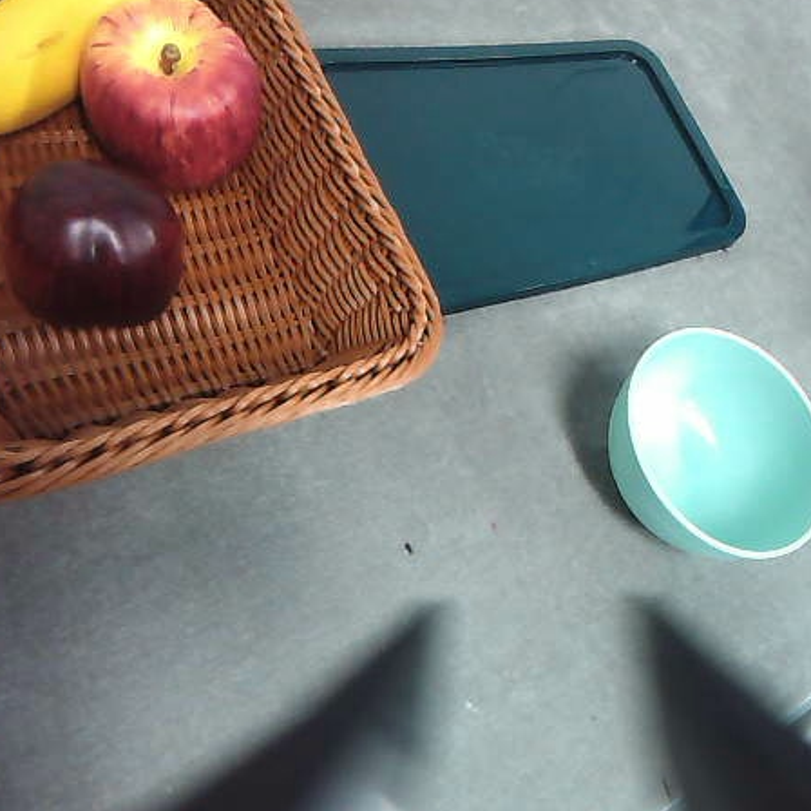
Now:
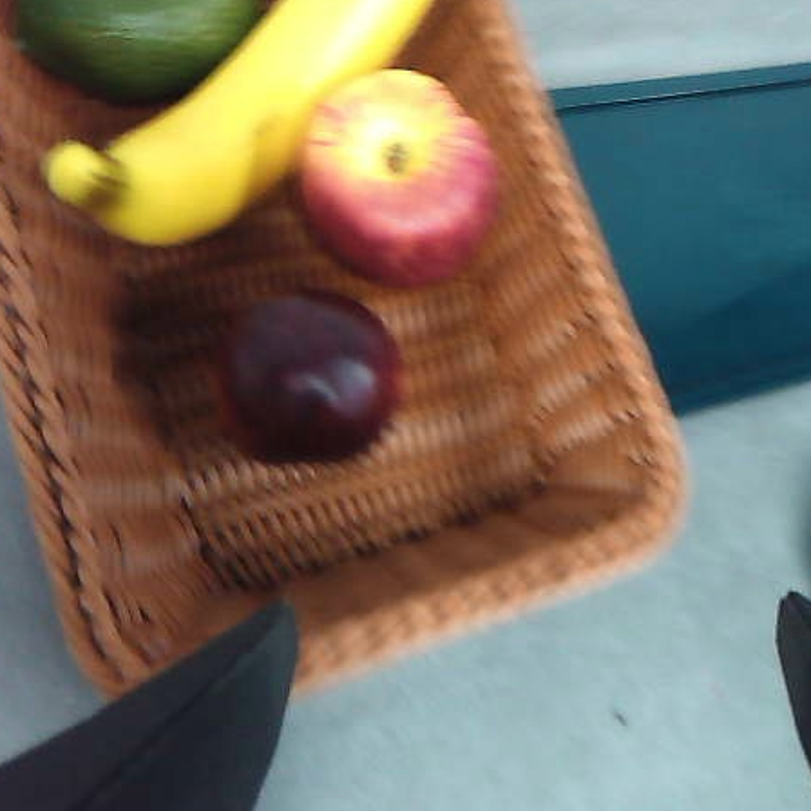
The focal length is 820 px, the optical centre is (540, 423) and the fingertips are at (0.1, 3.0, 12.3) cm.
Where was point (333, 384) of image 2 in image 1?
[118, 231]
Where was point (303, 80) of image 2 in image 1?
[83, 3]
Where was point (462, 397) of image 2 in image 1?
[245, 283]
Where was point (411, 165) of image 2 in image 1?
[181, 64]
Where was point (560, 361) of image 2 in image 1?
[328, 243]
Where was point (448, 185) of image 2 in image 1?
[213, 78]
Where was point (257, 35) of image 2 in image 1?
out of view
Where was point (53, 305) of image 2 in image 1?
out of view
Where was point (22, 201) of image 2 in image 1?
out of view
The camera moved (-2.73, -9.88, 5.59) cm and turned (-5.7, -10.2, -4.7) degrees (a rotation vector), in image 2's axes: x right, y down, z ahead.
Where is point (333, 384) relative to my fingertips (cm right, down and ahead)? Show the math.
Match in image 1: (118, 231)
Lens distortion: small
Corrected for the turn = (118, 231) rotated by (5.7, 10.2, 4.7) degrees = (299, 132)
Shift in y = 132 - 384 = -252 px
Pixels from centre = 132 - 423 = -291 px
Depth = (focal length * move down - pixels from centre * move ahead) / shift = (820 * (-9.88) - (-291) * 5.59) / (-252) = (-8101.6 - (-1626.69)) / (-252) = -6474.91 / (-252) = 25.7 cm
Right of the camera = (x - centre x) * depth / focal length = (333 - 540) * 25.7 / 820 = -6.5 cm
Down from the camera = (y - centre y) * depth / focal length = (384 - 423) * 25.7 / 820 = -1.2 cm
From the fingertips = (right, down, depth) - fingertips = (-6.5, -1.2, 25.7) - (0.1, 3.0, 12.3) = (-6.6, -4.2, 13.4) cm
Between the fingers? no
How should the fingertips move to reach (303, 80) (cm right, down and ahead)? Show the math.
Match in image 1: (83, 3)
Lens distortion: small
Corrected for the turn = (83, 3) rotated by (5.7, 10.2, 4.7) degrees = (276, -99)
Shift in y = -99 - 80 = -179 px
Pixels from centre = -99 - 423 = -522 px
Depth = (focal length * move down - pixels from centre * move ahead) / shift = (820 * (-9.88) - (-522) * 5.59) / (-179) = (-8101.6 - (-2917.98)) / (-179) = -5183.62 / (-179) = 29.0 cm
Right of the camera = (x - centre x) * depth / focal length = (303 - 540) * 29.0 / 820 = -8.4 cm
Down from the camera = (y - centre y) * depth / focal length = (80 - 423) * 29.0 / 820 = -12.1 cm
From the fingertips = (right, down, depth) - fingertips = (-8.4, -12.1, 29.0) - (0.1, 3.0, 12.3) = (-8.5, -15.1, 16.7) cm
Between the fingers? no
